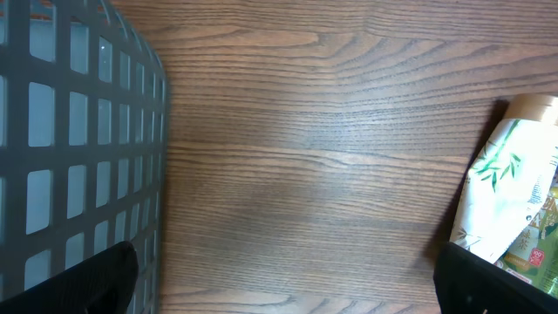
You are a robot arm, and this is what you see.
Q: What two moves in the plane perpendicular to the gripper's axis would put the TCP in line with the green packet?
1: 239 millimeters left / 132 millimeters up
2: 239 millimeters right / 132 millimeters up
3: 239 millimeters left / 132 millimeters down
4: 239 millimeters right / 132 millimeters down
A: 4
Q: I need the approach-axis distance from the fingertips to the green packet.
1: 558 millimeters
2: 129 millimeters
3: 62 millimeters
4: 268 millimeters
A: 2
